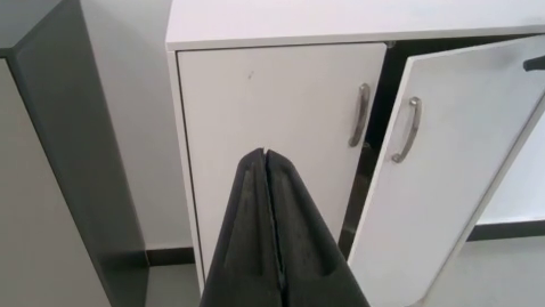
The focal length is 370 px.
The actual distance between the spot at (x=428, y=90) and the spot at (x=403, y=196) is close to 0.183 metres.
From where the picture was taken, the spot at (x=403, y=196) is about 0.584 metres away.
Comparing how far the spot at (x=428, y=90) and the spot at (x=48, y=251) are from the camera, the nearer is the spot at (x=428, y=90).
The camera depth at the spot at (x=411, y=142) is 0.505 metres.
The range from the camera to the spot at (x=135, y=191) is 0.857 metres.
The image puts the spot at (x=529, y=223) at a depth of 1.132 metres.
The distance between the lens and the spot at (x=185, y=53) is 0.415 metres.
